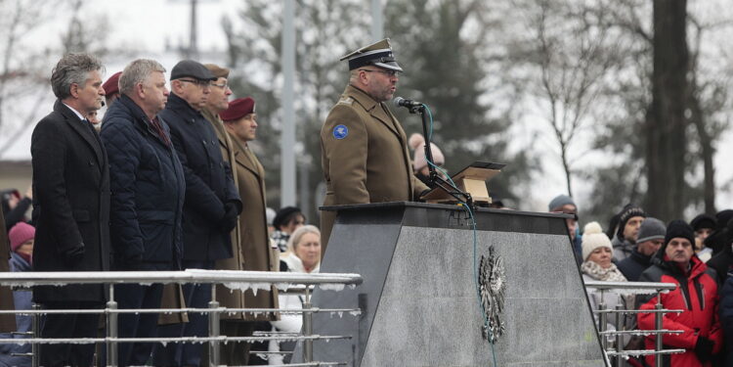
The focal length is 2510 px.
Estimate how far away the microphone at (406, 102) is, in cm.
1519.5
